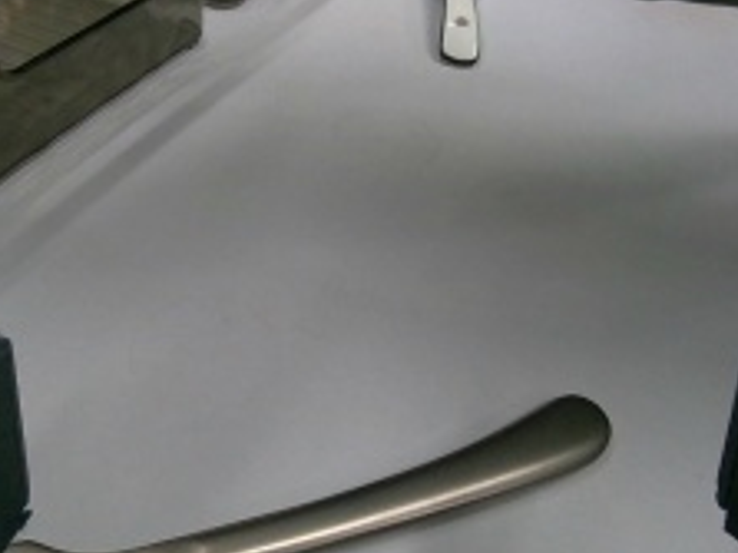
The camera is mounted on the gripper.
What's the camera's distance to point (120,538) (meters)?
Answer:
0.14 meters
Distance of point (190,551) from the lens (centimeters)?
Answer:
14 centimeters
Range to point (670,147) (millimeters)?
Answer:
292 millimeters
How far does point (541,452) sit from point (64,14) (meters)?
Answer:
0.19 meters
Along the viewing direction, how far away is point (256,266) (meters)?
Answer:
0.21 meters
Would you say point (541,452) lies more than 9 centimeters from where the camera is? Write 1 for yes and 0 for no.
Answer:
1
